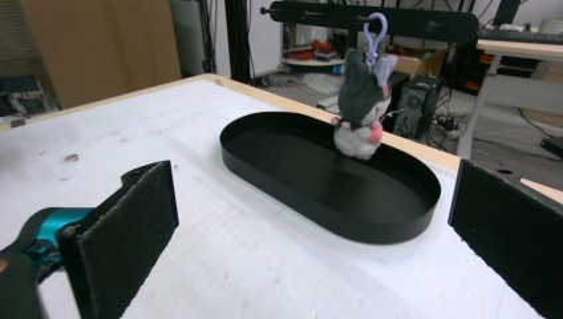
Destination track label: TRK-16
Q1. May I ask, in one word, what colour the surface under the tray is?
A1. White

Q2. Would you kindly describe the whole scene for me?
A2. A black oval tray sits on a white-covered table, with a small grey and white plush toy with a purple clip at its far side. Dark gripper jaws show at the left and right edges. Behind the table there is a cluttered room with cables, equipment and a large brown panel.

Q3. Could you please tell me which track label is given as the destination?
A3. TRK-16

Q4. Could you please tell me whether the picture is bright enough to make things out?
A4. Yes, the scene is well lit and the main things are easy to see.

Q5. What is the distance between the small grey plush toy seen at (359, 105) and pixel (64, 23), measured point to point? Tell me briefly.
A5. Around 71.8 in.

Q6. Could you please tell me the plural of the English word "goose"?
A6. Geese

